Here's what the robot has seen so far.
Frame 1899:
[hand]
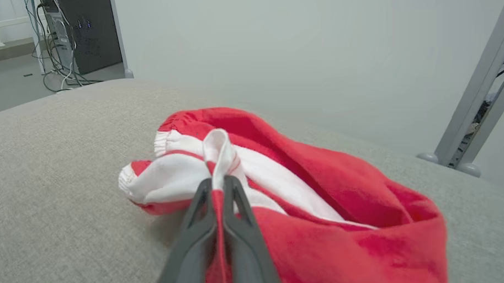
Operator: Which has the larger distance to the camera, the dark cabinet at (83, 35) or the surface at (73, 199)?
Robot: the dark cabinet at (83, 35)
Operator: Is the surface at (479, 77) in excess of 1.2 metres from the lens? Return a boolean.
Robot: false
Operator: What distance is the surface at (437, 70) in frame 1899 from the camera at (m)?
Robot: ~0.534 metres
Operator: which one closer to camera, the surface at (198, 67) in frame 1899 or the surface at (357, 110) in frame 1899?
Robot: the surface at (357, 110) in frame 1899
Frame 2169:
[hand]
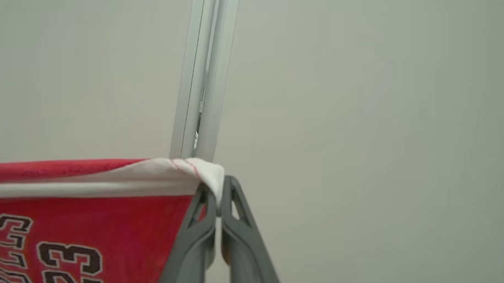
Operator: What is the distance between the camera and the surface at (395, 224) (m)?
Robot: ~0.428 metres
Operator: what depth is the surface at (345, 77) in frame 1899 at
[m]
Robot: ~0.620 metres
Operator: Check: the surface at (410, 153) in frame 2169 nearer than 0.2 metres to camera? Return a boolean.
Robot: false
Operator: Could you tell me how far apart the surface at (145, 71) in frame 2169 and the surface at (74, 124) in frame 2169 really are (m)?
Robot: ~0.147 metres
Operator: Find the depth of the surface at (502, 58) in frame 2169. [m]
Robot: ~0.436 metres
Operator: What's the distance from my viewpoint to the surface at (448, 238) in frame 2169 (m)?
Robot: ~0.438 metres
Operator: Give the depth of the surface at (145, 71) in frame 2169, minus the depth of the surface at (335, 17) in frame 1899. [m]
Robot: -0.157 metres
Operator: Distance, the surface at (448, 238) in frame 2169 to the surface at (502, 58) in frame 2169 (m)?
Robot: ~0.275 metres
